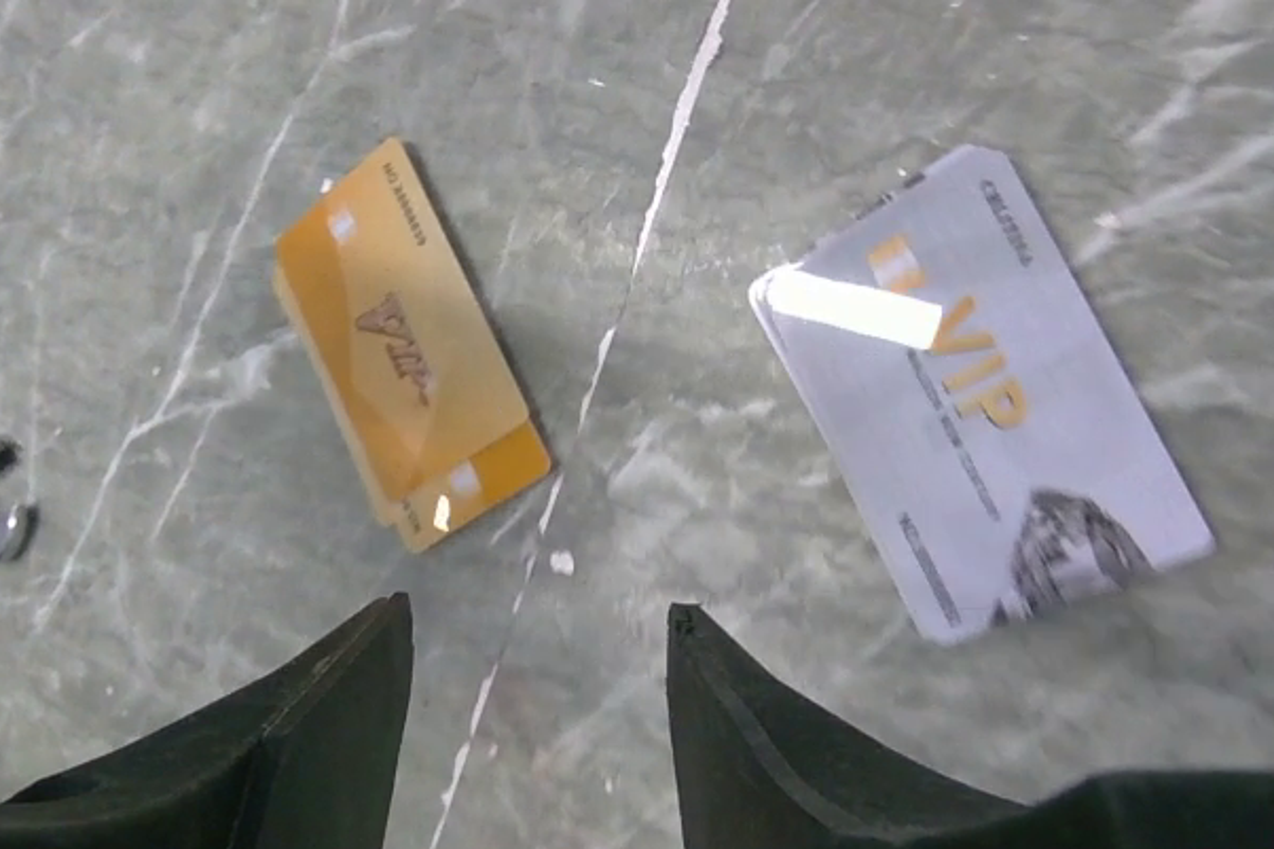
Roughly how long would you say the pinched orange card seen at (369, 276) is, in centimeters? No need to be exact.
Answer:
roughly 10 centimetres
